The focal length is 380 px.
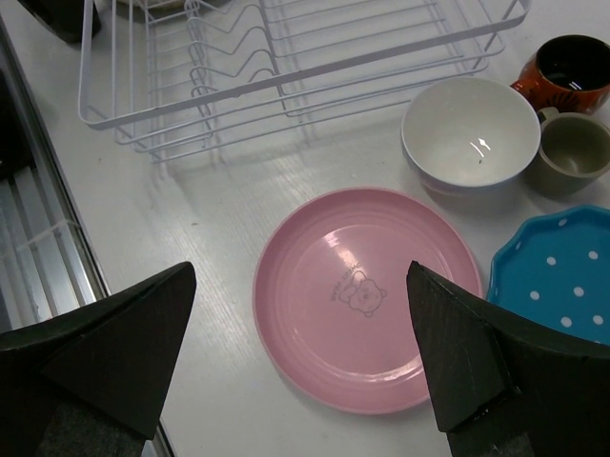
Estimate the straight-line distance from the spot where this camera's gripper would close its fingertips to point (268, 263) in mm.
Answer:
209

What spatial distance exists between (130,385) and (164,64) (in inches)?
19.53

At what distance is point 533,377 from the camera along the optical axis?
63mm

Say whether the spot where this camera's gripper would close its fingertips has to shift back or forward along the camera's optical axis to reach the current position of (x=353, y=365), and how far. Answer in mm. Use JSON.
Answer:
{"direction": "forward", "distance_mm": 175}

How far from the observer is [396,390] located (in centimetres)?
30.6

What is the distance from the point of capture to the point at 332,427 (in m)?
0.315

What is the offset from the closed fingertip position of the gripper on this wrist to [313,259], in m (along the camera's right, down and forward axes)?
(0.006, 0.013, 0.216)

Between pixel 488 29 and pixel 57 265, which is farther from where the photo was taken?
pixel 57 265

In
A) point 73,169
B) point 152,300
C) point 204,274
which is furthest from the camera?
point 73,169

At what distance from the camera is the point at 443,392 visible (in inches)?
4.26

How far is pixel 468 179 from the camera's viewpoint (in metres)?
0.368

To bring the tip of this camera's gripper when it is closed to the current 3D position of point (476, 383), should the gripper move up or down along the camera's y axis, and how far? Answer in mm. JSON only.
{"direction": "down", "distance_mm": 18}

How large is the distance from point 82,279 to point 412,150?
36.2cm

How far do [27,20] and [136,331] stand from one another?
69.5 cm

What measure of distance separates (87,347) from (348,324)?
10.91 inches

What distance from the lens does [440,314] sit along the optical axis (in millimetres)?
110

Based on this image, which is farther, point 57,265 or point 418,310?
point 57,265

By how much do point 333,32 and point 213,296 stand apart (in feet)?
1.173

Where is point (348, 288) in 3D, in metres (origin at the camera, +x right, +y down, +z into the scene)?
(0.033, 0.057, 0.351)

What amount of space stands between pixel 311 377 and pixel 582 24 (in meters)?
0.497

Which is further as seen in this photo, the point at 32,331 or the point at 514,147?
the point at 514,147

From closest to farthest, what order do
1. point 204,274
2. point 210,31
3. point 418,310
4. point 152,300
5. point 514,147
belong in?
point 152,300, point 418,310, point 514,147, point 204,274, point 210,31

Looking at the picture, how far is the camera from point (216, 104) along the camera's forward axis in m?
0.458

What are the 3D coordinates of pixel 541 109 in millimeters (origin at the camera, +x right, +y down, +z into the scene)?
(218, -112, 353)

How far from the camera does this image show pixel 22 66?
531 mm

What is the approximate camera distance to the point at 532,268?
33.1cm

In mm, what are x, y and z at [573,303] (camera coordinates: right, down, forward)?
(223, 65, 317)
